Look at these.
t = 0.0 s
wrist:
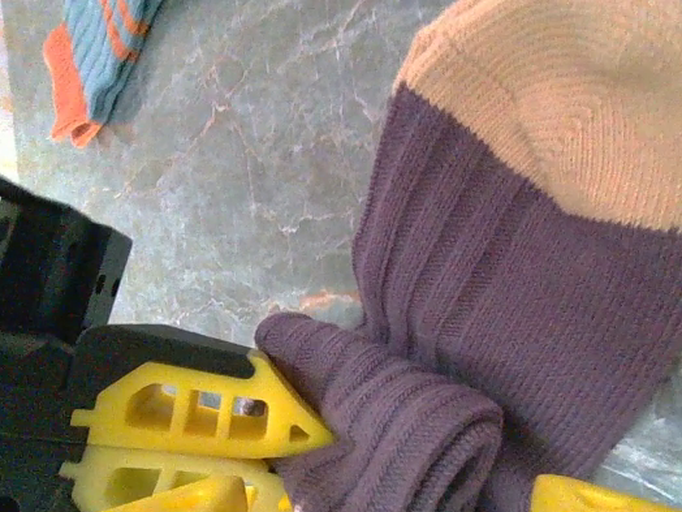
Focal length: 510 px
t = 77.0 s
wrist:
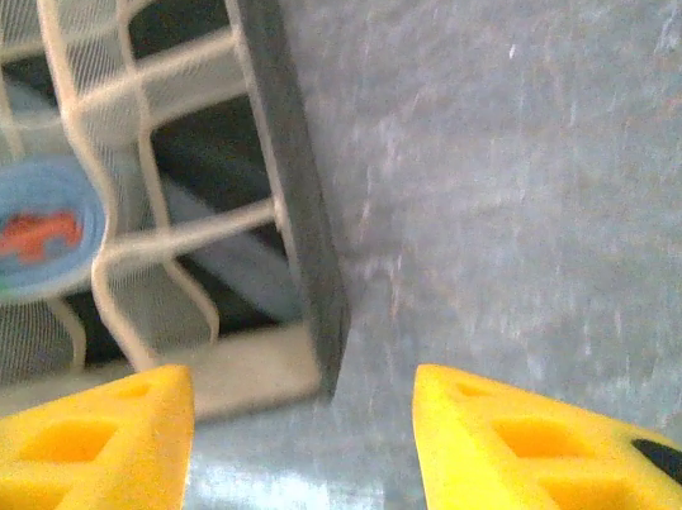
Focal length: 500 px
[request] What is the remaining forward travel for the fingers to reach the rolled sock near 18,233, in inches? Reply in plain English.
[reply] Around 4.0 inches forward.
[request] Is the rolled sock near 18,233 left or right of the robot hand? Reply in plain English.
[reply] Left.
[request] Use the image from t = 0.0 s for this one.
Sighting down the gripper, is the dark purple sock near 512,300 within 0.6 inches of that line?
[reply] No
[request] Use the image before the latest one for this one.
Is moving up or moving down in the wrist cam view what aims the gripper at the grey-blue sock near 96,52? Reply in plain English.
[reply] Up, in the image.
